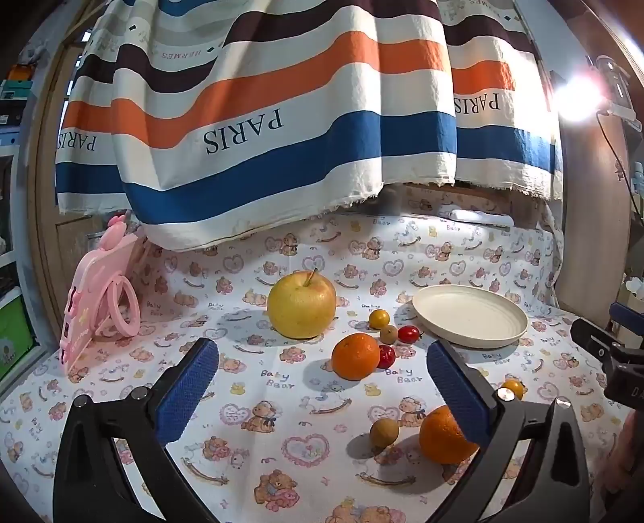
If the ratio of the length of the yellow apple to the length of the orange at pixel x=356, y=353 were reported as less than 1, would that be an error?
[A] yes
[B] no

[A] yes

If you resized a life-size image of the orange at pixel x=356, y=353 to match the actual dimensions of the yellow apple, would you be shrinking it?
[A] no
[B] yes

[A] no

